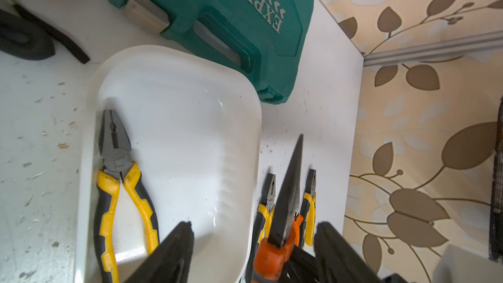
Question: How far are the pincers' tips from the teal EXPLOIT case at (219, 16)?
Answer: approx. 20.0 centimetres

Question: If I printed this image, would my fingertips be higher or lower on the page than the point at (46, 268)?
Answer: higher

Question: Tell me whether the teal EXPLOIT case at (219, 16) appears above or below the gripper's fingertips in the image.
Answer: above

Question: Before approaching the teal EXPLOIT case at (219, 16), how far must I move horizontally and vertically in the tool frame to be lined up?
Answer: left by 3.9 centimetres / up by 9.4 centimetres

